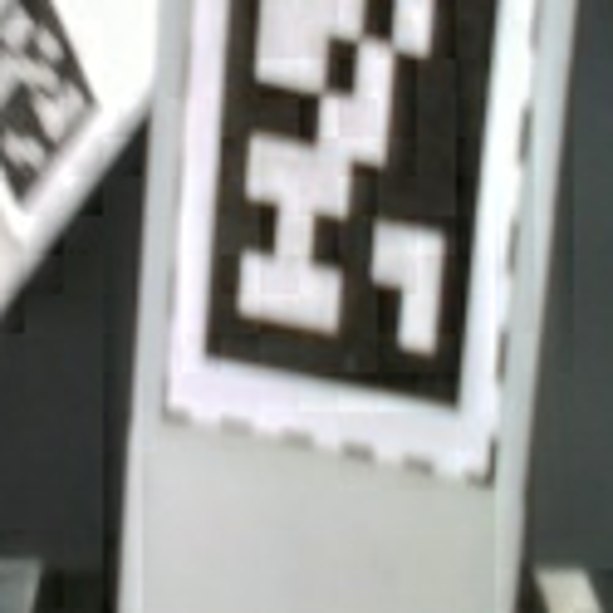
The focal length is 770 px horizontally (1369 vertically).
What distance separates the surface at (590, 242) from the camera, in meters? 0.22
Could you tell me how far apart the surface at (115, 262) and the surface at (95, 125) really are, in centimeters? 4
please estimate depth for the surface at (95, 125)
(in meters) 0.15
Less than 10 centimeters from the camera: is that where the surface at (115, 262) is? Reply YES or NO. NO
